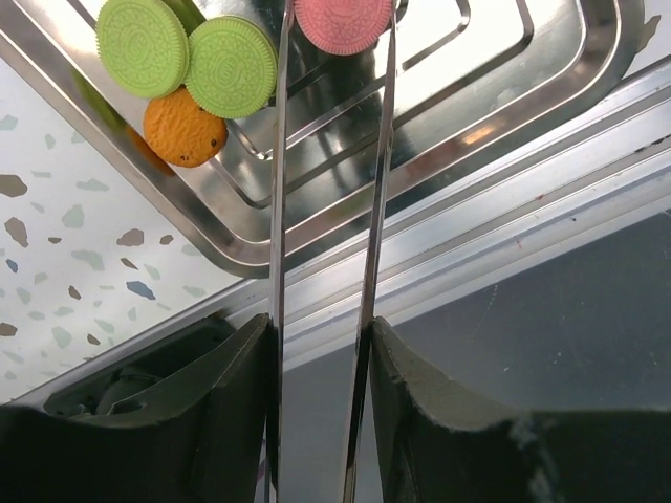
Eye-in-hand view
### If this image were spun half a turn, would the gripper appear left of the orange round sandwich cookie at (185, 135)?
yes

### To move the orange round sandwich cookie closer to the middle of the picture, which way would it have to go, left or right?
right

